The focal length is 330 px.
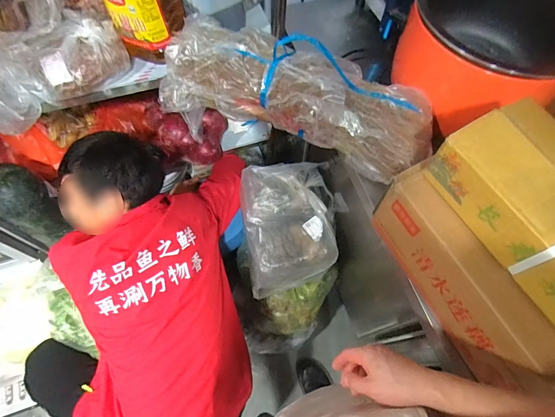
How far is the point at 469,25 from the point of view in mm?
846

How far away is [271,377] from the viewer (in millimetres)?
1302

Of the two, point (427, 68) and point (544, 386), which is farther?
point (427, 68)

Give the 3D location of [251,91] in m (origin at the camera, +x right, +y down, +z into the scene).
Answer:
(-0.055, -0.250, 0.709)

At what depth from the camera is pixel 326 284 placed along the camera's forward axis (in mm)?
1113

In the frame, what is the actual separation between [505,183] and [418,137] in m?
0.211

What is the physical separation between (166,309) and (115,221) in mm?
232

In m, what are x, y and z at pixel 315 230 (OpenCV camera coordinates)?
(0.108, 0.062, 0.938)

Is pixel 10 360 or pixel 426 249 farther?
pixel 10 360

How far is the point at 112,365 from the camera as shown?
0.773m

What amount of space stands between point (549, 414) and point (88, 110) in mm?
1274

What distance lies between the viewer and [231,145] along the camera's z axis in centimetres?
122.8

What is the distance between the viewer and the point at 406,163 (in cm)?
63.9

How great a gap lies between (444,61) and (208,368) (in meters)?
0.855

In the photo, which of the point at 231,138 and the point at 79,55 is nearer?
the point at 79,55

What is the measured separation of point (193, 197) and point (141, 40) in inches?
15.50

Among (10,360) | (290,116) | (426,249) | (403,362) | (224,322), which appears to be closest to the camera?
(403,362)

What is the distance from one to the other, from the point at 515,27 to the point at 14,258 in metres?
1.527

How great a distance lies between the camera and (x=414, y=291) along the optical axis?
65.0 cm

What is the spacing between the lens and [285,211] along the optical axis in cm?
94.9

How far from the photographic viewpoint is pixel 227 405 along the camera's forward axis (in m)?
0.861

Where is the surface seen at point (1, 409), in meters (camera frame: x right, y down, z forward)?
(-1.016, 0.739, 1.223)

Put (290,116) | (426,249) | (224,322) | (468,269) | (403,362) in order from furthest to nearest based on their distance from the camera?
(224,322), (290,116), (426,249), (468,269), (403,362)
